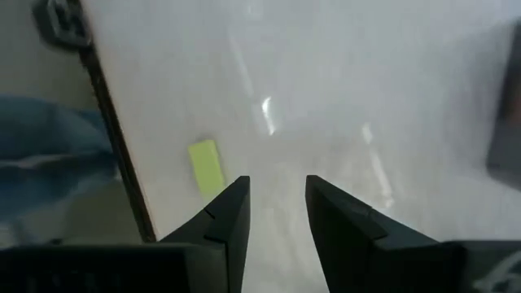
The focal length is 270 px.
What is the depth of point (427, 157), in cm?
28.4
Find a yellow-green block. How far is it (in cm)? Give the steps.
Position in the image: (203, 153)
Edges: (194, 173), (220, 167)
Apparent size = sqrt((220 - 194)**2 + (173 - 167)**2) = 27 px
Real size ~ 3.3 cm
Depth = focal length * real size / apparent size = 270 * 3.3 / 27 = 33.0 cm
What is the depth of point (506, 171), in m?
0.261
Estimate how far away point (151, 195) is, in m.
0.346
